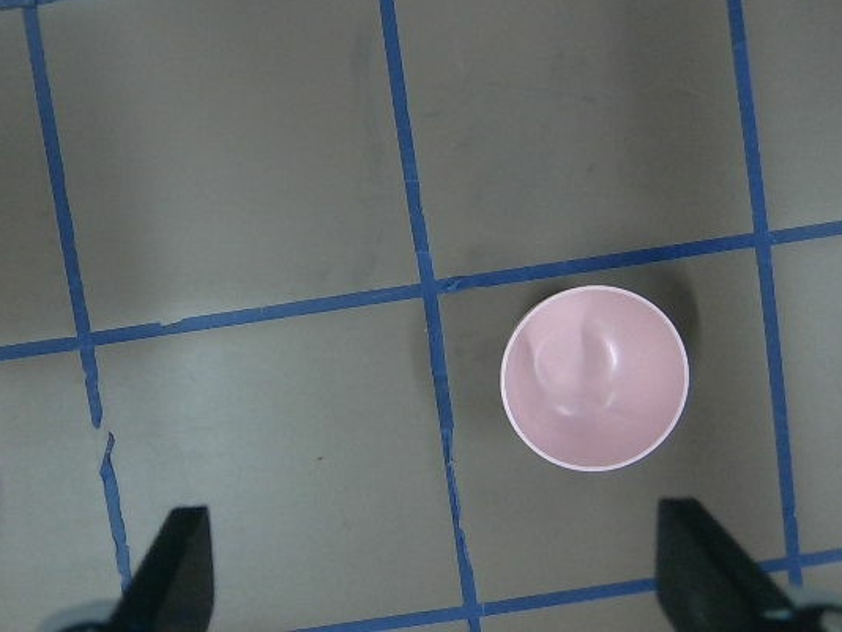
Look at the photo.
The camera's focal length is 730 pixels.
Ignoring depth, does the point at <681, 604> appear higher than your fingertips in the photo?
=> no
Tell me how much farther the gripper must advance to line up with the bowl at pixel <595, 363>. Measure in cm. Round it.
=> 35 centimeters
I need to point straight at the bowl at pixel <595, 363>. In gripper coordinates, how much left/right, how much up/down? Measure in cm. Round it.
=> 14 centimeters right and 5 centimeters down
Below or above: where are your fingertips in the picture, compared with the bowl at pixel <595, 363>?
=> below
